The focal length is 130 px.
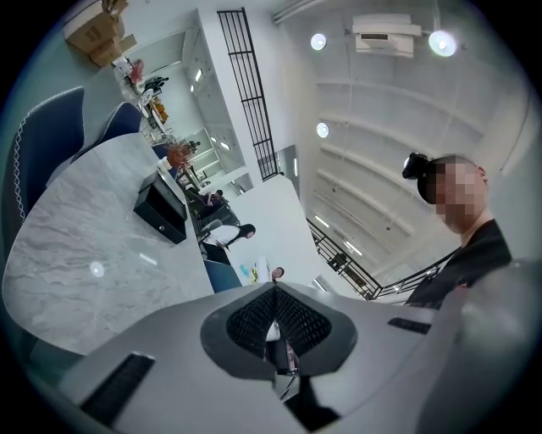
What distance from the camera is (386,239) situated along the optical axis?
4.242m

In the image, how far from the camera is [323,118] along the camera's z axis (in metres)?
3.936

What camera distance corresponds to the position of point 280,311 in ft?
0.306

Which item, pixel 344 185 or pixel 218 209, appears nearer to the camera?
pixel 218 209

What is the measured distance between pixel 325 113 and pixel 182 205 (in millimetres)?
5513

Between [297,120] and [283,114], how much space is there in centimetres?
63.8

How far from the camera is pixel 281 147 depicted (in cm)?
450.8

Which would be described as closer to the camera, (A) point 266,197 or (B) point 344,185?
(A) point 266,197

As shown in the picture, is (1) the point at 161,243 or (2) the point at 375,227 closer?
(1) the point at 161,243

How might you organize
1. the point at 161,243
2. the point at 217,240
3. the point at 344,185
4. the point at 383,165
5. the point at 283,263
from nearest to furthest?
the point at 161,243
the point at 217,240
the point at 283,263
the point at 383,165
the point at 344,185

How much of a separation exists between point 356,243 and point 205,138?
8.593 metres

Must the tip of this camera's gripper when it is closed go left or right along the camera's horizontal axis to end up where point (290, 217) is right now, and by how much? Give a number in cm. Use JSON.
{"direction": "right", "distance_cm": 49.9}

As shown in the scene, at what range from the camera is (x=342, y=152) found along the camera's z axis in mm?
4223

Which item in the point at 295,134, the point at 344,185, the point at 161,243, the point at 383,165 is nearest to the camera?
the point at 161,243

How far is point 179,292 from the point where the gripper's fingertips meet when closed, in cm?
40.0

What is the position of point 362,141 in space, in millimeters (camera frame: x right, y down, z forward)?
(3009, -2590, 3408)

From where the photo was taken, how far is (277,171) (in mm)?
5150

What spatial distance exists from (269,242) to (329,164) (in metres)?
4.388

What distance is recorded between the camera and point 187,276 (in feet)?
1.353

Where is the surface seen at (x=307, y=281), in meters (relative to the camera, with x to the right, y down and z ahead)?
(0.765, 1.392, 2.621)

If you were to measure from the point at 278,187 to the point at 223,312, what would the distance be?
452.0cm

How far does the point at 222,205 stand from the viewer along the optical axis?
3.521 meters

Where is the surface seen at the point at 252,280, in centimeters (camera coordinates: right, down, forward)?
(-25.6, 76.9, 151.1)

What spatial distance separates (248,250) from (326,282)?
104.01 inches

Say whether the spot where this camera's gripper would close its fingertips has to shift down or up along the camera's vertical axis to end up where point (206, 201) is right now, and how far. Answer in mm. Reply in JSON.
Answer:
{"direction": "up", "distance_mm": 511}

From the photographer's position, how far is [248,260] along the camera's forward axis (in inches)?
112.05

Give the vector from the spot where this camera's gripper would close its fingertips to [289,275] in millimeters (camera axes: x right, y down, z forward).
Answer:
(345, 1190, 2583)
